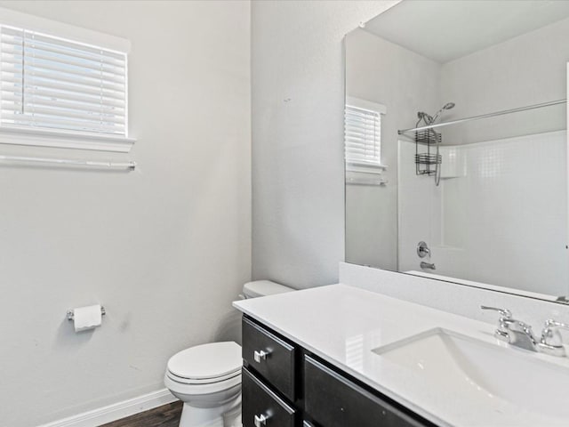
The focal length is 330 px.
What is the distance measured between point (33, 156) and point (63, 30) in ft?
2.15

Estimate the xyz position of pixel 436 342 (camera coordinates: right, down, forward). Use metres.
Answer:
(0.44, 0.37, 0.95)

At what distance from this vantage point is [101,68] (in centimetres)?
180

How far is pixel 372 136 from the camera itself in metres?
1.48

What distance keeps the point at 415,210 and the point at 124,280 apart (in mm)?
1581

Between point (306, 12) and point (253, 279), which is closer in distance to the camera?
point (306, 12)

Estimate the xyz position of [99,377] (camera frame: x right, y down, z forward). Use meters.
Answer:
(-1.01, 0.89, 1.81)

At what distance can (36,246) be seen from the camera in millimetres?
1656

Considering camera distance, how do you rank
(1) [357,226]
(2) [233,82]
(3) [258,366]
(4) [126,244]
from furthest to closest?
(2) [233,82], (4) [126,244], (1) [357,226], (3) [258,366]

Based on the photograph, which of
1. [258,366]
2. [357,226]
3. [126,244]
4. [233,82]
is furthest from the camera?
[233,82]

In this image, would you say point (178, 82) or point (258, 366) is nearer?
point (258, 366)

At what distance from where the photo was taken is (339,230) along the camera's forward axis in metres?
1.62

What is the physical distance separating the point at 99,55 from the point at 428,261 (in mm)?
1935

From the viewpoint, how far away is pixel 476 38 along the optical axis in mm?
1119

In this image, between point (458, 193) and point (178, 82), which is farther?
point (178, 82)

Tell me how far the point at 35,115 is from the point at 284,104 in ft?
4.23

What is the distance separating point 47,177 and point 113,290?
0.68 meters

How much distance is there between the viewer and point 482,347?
2.91 feet

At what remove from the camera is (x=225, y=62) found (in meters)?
2.22

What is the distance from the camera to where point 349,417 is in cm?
75

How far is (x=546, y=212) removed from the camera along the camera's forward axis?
37.6 inches

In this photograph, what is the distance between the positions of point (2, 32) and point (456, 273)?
2249 millimetres

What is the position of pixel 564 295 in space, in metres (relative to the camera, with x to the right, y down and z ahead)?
(0.77, 0.22, 0.91)
